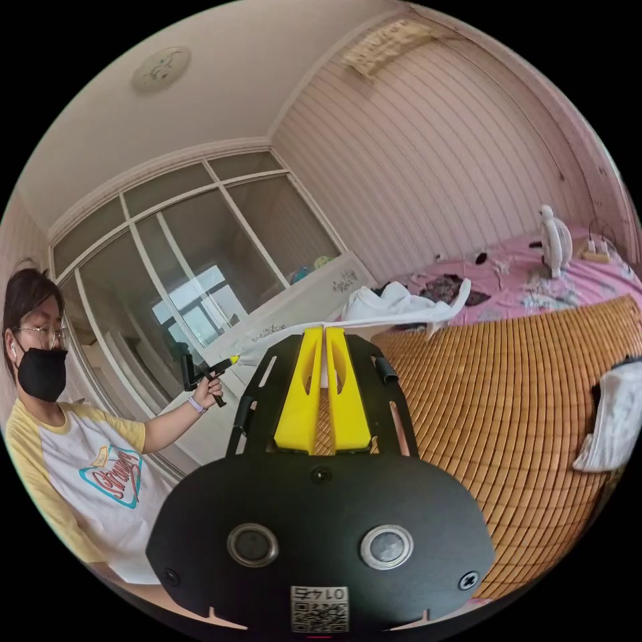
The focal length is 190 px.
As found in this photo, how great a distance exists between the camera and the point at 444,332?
0.69m

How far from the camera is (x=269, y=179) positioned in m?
1.80

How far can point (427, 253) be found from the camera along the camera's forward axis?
4.909 ft

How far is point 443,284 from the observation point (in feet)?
3.02

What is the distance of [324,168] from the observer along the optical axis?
1.60 m

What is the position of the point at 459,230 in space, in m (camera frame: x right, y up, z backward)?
(1.141, 0.810, -1.175)

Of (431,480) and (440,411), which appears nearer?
(431,480)

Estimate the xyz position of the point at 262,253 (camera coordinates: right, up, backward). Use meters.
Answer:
(-0.538, 0.687, -1.600)

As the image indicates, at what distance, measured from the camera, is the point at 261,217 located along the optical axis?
66.79 inches

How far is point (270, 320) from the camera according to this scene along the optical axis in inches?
56.94

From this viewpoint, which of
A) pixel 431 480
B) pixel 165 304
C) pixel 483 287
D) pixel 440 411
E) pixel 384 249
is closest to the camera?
pixel 431 480

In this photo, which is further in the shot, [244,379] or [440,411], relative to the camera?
[244,379]

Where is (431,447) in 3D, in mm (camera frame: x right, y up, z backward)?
(266, -287, -353)

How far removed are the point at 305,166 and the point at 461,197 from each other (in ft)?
5.60

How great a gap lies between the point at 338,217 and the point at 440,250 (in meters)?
1.15

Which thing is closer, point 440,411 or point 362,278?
point 440,411

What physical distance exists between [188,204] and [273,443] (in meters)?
2.22

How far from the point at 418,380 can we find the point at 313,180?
2.28 metres

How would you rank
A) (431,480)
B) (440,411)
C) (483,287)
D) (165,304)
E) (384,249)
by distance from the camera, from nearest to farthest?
(431,480) → (440,411) → (483,287) → (165,304) → (384,249)

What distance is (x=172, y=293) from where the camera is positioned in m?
1.19

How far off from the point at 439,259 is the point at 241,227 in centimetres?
187.1

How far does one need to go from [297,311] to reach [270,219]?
3.518 feet

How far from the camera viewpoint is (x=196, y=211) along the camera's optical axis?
1.38 m
